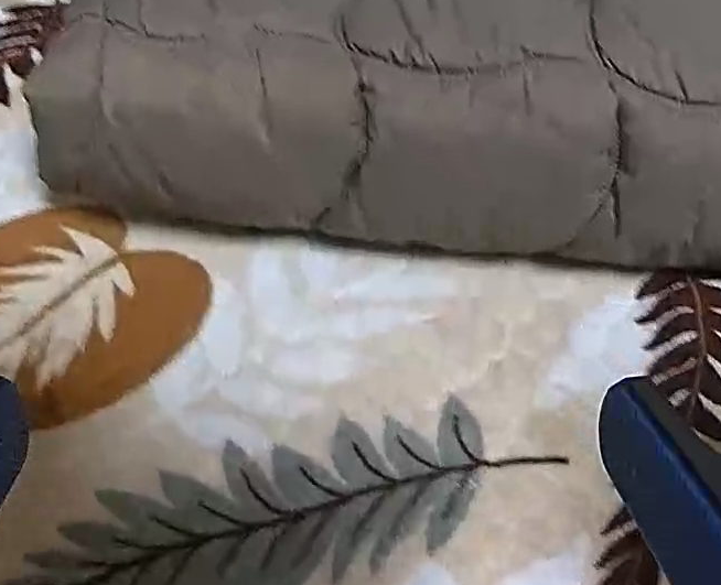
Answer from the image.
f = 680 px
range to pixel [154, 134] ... 231 millimetres
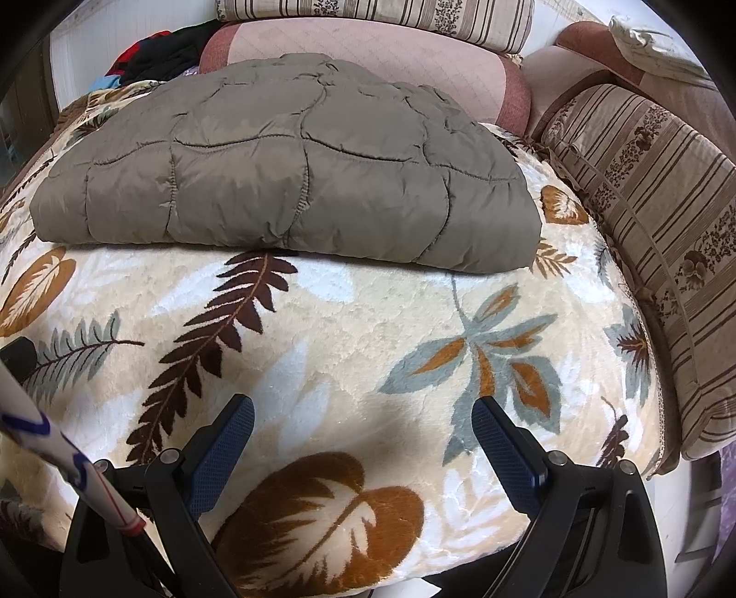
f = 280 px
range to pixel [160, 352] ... 155 millimetres
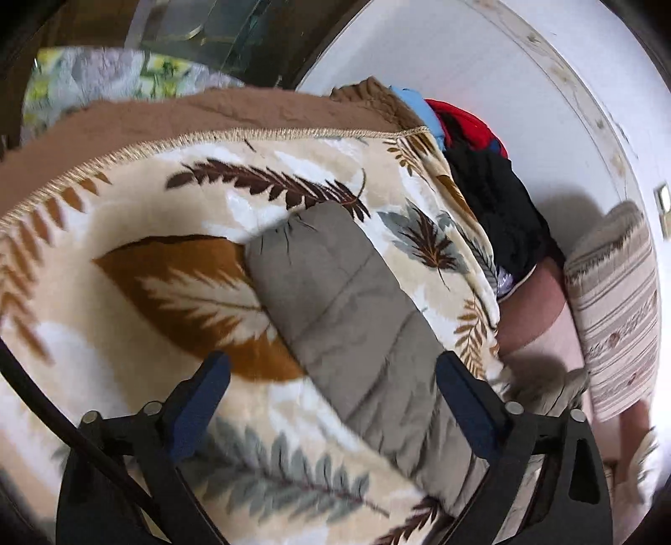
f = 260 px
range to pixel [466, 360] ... 337 millimetres
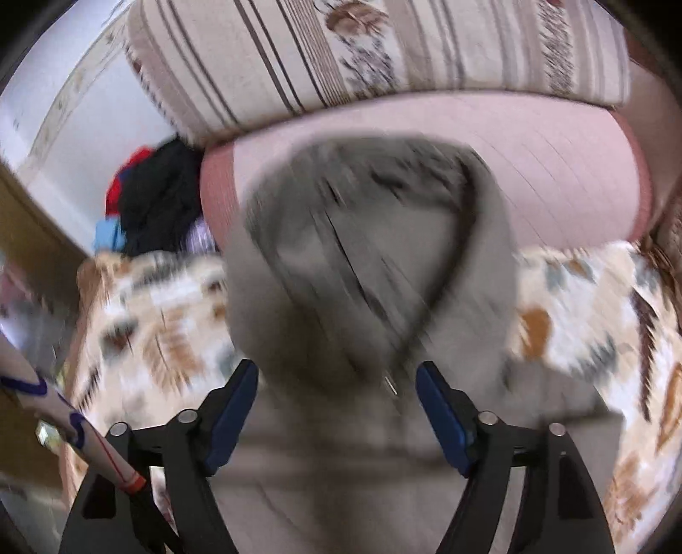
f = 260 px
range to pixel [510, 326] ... 205 millimetres
